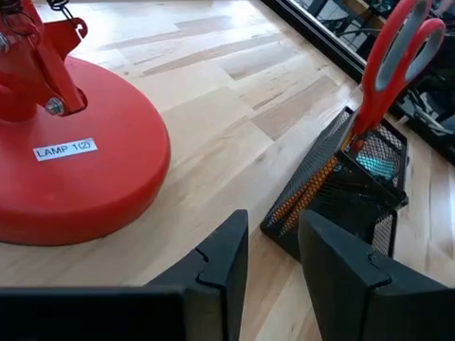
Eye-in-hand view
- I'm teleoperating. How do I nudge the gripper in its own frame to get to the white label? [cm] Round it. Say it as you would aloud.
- left by twelve centimetres / up by one centimetre / forward by eight centimetres
